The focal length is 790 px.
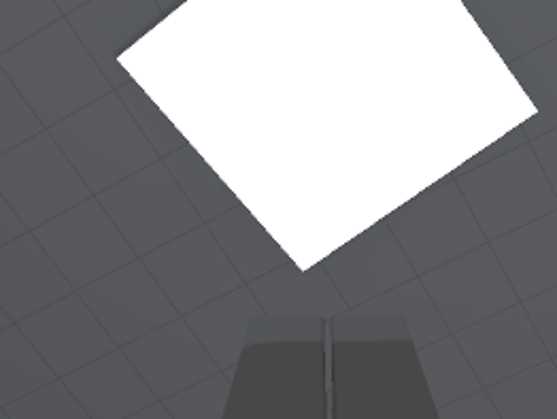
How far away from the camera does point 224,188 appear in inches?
10.44

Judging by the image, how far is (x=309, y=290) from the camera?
280 millimetres

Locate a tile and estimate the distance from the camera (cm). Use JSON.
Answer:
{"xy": [330, 71], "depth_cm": 24.4}

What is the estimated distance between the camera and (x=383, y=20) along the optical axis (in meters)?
0.24

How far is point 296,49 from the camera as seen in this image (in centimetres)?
24.2
